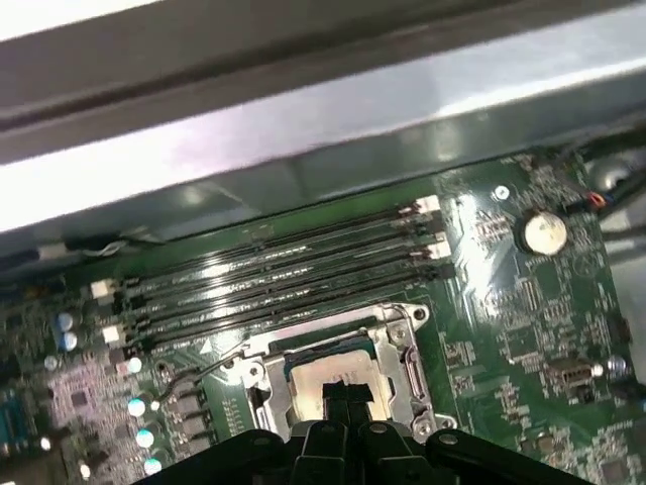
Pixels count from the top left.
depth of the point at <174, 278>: 7.5 inches
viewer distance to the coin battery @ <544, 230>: 7.4 inches
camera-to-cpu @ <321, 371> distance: 7.3 inches
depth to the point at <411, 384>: 7.4 inches
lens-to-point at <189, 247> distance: 7.5 inches
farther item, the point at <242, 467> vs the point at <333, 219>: the point at <333, 219>
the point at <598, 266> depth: 7.6 inches
